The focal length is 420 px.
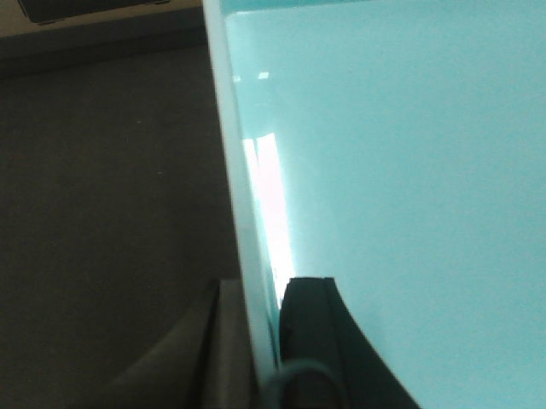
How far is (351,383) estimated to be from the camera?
0.07 metres

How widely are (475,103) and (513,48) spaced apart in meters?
0.04

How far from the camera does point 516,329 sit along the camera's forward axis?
17.6 cm

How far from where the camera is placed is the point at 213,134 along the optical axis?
0.69 m

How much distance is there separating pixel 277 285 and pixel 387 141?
0.09 metres

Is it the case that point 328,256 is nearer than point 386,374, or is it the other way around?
point 386,374

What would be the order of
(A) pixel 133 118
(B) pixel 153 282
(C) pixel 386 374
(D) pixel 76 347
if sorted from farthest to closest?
(A) pixel 133 118 > (B) pixel 153 282 > (D) pixel 76 347 > (C) pixel 386 374

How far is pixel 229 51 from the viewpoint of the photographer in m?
0.20

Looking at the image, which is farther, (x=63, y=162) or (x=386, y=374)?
(x=63, y=162)

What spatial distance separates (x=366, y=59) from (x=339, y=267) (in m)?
0.10

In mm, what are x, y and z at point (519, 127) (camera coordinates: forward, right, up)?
(206, 125, 29)

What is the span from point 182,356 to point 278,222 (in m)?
0.10

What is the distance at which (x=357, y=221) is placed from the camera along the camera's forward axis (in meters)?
0.19

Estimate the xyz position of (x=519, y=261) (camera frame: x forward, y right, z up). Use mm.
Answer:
(188, 114, -33)

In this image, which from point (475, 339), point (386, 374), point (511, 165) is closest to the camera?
point (386, 374)

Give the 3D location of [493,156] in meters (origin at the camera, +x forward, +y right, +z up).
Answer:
(0.200, 0.109, 0.014)

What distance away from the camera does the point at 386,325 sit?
17.0 cm

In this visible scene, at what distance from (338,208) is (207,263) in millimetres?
383

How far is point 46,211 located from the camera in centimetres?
60.5

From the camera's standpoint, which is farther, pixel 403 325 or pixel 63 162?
pixel 63 162

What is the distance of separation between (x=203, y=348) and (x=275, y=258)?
3.68 inches

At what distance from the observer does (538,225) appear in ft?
0.63

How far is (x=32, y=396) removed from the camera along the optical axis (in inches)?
17.72
